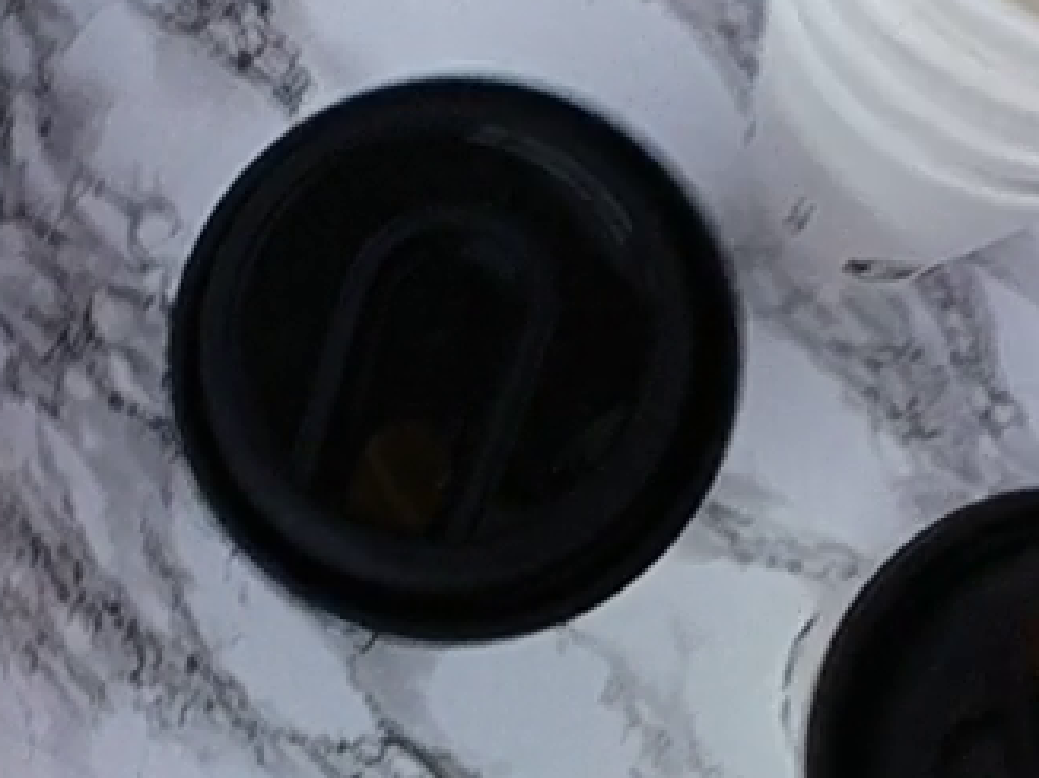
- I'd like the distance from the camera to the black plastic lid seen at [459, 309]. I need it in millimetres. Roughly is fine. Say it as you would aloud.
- one hundred fifty-three millimetres
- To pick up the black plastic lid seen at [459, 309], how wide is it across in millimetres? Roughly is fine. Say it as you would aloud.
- eighty-seven millimetres
